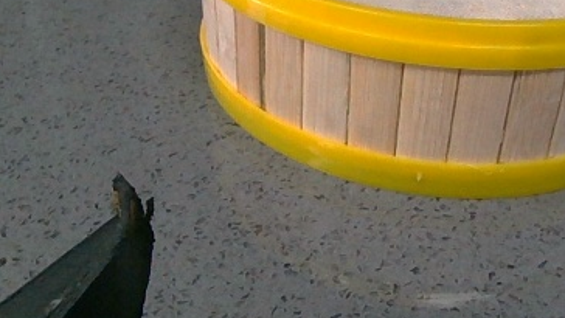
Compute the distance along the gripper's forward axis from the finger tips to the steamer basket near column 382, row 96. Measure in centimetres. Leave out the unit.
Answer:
9.8
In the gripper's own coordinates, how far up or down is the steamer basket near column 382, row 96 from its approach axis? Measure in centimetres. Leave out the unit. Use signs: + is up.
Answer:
-3.2
